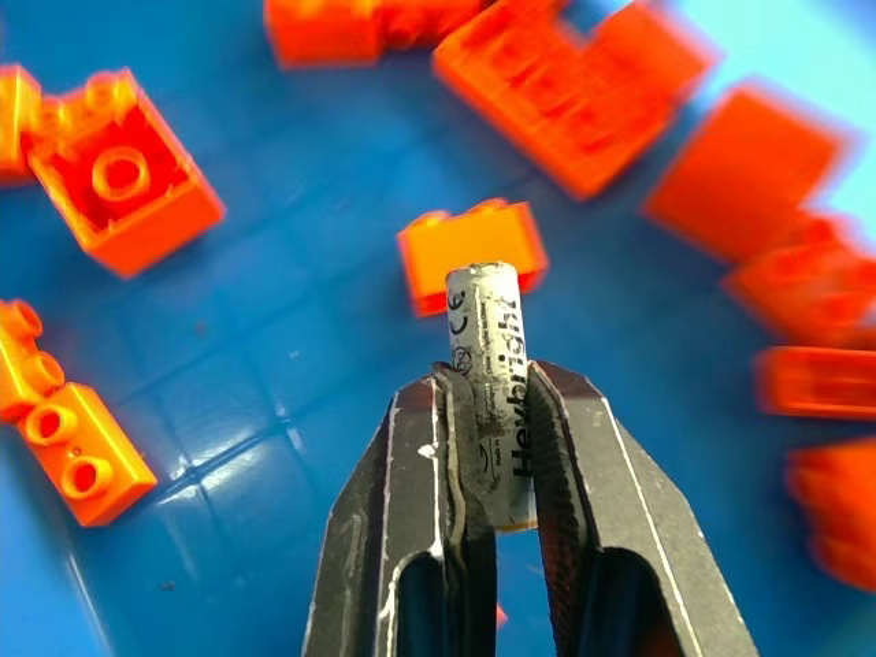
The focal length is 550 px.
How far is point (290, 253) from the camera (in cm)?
14.6
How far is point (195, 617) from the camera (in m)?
0.119
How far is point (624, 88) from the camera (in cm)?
15.0
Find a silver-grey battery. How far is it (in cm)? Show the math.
Position in the image: (490, 389)
Edges: (479, 263), (507, 530)
Span in pixels = √((507 - 479)² + (530 - 263)²) = 268 px
True span ≈ 4.7 cm
Distance from the camera = focal length × true span / span in pixels = 550 × 4.7 / 268 = 9.6 cm
